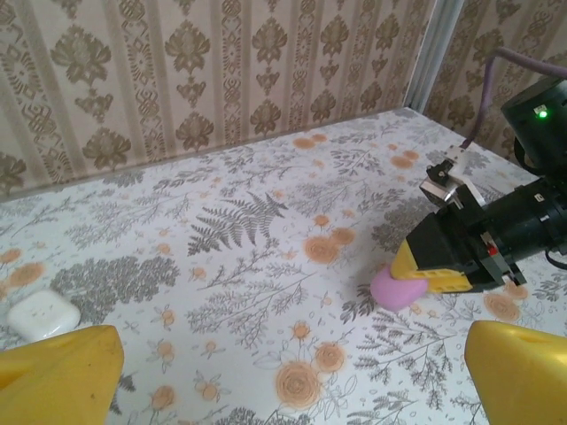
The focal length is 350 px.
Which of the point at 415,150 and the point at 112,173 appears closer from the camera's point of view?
the point at 112,173

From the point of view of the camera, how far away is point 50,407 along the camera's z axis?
2.67 inches

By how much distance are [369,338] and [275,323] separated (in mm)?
98

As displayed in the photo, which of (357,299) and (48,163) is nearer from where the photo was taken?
(357,299)

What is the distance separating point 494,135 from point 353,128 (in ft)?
1.038

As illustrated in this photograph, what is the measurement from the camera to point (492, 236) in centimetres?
28.2

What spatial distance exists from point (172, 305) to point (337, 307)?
176mm

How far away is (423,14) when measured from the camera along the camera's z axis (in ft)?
2.403

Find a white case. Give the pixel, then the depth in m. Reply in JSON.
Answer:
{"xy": [44, 316], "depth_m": 0.314}

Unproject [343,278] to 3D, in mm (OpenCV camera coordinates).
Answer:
(67, 78, 410)

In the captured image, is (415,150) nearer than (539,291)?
No

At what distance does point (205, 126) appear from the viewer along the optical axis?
0.601m

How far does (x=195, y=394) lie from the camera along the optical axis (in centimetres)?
29.7

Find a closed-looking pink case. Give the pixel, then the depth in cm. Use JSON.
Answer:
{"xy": [396, 289], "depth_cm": 34.4}

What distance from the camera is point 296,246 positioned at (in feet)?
1.450

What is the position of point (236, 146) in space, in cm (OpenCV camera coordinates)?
(-9.0, -12.1, 62.6)

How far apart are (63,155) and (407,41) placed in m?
0.709

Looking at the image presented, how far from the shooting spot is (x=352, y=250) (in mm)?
447

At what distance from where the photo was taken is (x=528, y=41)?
0.643m
